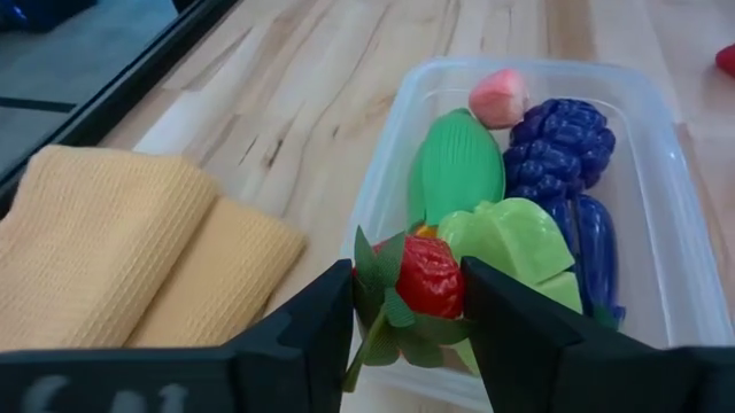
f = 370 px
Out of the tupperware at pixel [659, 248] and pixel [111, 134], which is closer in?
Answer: tupperware at pixel [659, 248]
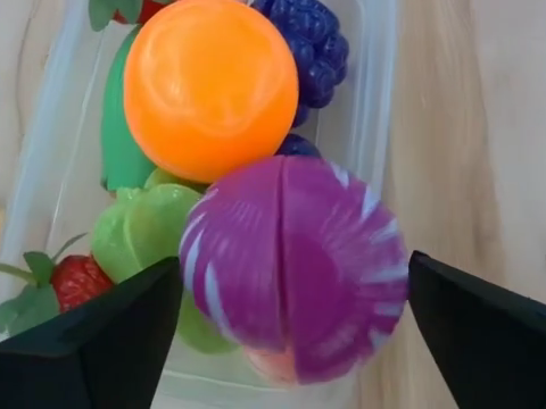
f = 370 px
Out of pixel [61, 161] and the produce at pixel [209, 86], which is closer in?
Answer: produce at pixel [209, 86]
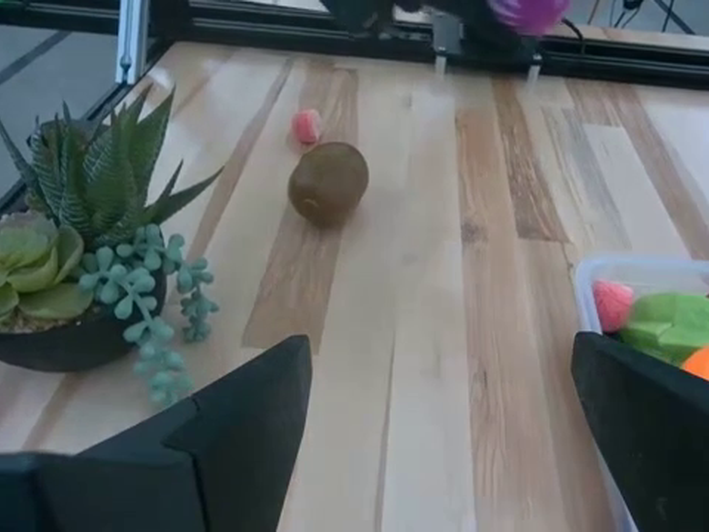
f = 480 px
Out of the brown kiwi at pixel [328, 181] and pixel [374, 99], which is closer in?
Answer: brown kiwi at pixel [328, 181]
